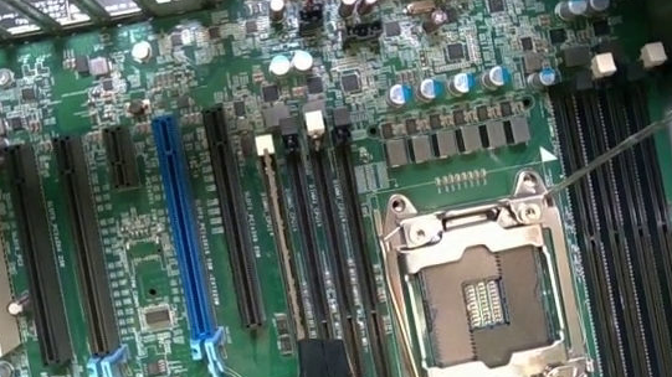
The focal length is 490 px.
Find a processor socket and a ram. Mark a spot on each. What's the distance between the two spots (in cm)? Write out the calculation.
Processor socket: pixel (485, 295), depth ≈ 20.4 cm
Ram: pixel (283, 241), depth ≈ 20.3 cm
Difference across the image ≈ 8.8 cm
Depth difference = 20.4 - 20.3 = 0.1 cm
Total distance = sqrt(difference across the image^2 + depth difference^2) = sqrt(8.8^2 + 0.1^2) = 8.8 cm
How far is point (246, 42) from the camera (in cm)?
20.6
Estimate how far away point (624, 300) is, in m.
0.20
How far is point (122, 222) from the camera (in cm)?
20.4
